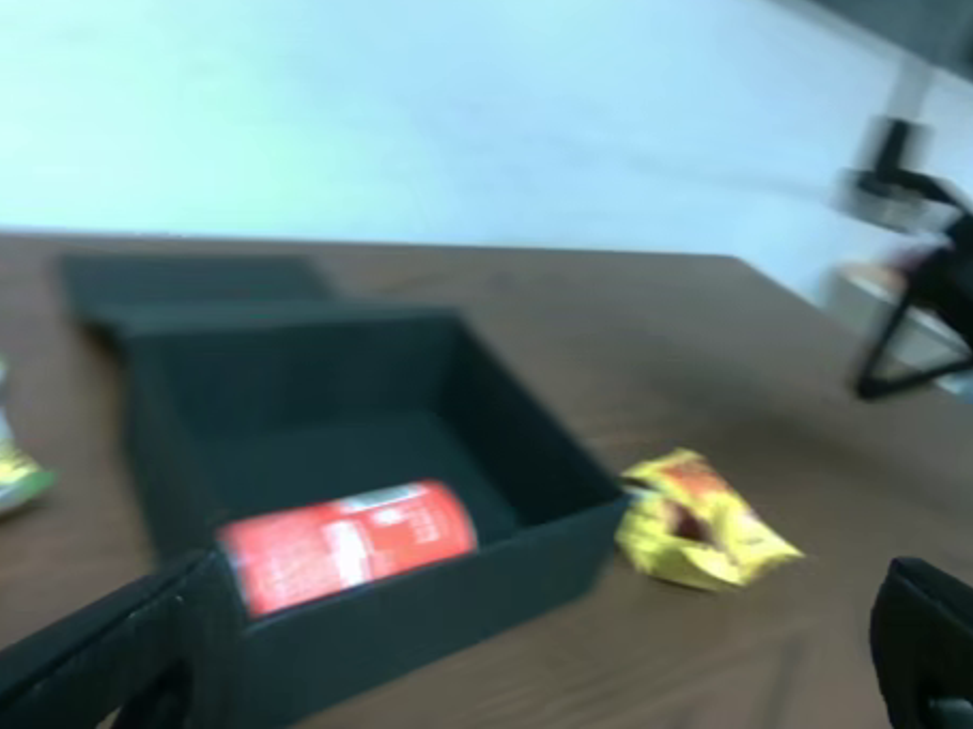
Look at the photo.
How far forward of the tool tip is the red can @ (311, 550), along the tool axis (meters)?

0.138 meters.

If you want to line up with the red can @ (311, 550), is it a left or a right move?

Left.

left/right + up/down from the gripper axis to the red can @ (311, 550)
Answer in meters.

0.093 meters to the left and 0.120 meters down.

